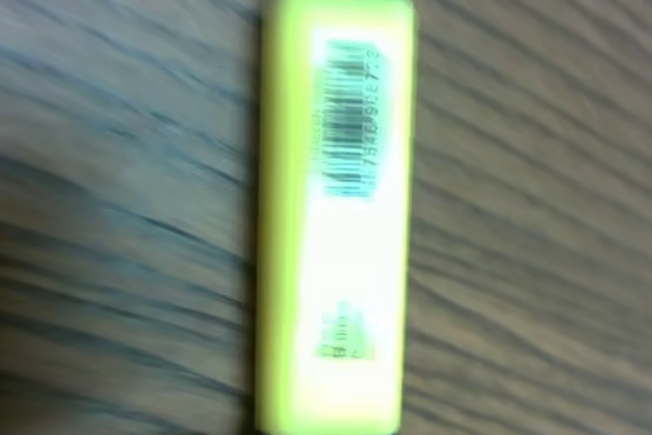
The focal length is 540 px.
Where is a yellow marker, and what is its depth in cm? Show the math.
Location: (339, 49)
Endpoints: (259, 276), (404, 280)
Size in pixels = sqrt((404 - 259)^2 + (280 - 276)^2) = 145 px
Physical size: about 2.5 cm
Distance from the camera = focal length * physical size / size in pixels = 540 * 2.5 / 145 = 9.3 cm
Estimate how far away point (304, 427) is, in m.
0.091
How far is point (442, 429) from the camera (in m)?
0.125
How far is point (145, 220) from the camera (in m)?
0.090
